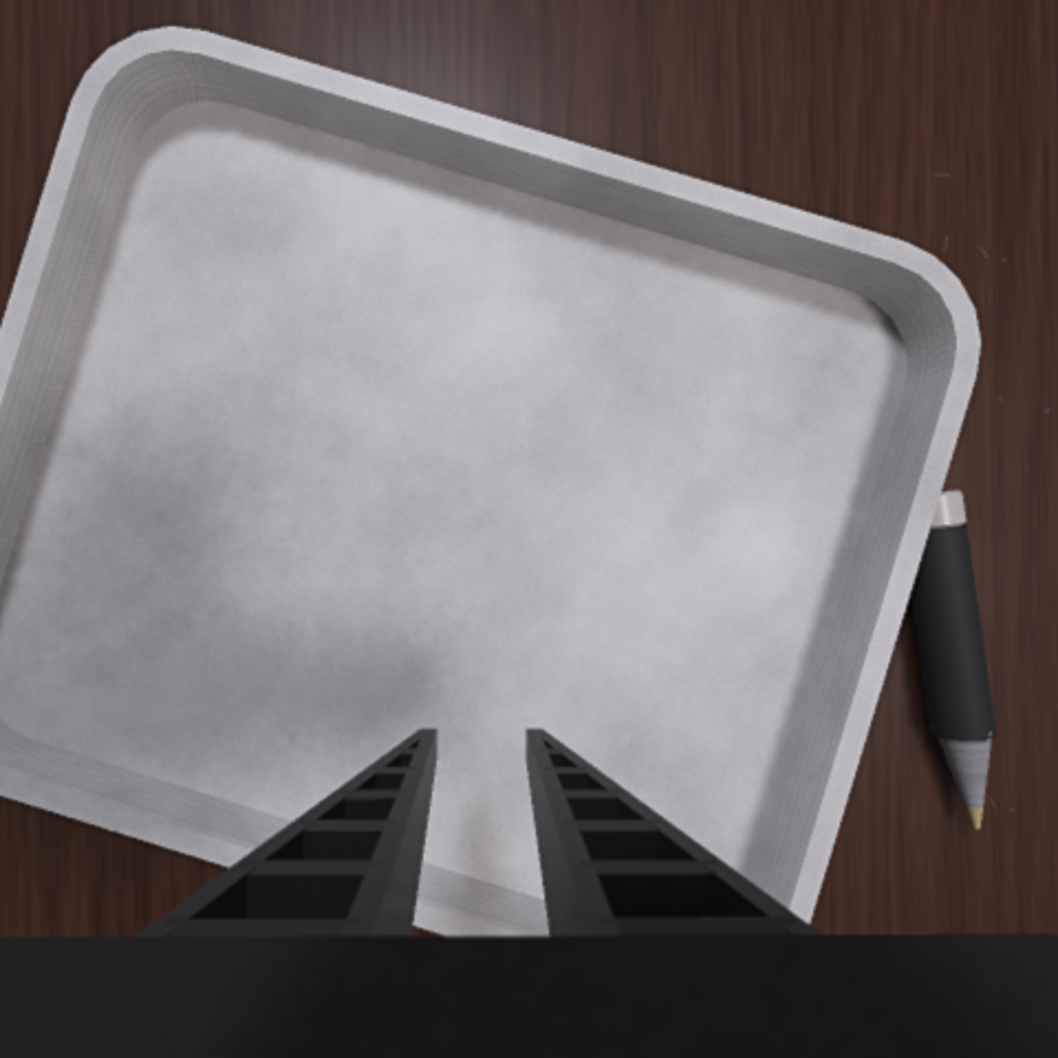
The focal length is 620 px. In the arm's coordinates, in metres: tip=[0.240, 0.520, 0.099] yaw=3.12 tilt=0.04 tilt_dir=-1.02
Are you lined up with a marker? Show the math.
Marker: at (955, 651)
Spot straight below the gripper: (485, 676)
Offset right in the picture: about 0.159 m
Offset up in the picture: about 0.012 m
Picture right, in the arm's axes = (cos(yaw), sin(yaw)) = (cos(3.12), sin(3.12)) = (-1.000, 0.022)
Picture up, in the arm's axes = (-sin(yaw), cos(yaw)) = (-0.022, -1.000)
Move = offset right * picture right + offset up * picture up = 0.159 * (-1.000, 0.022) + 0.012 * (-0.022, -1.000) = (-0.159, -0.009) m
New position = tip + move = (0.240, 0.520) + (-0.159, -0.009) = (0.081, 0.511) m
Distance to move = sqrt((-0.159)^2 + (-0.009)^2) = 0.159 m
Lined up (within 0.02 m)? 0.159 >= 0.02, so no
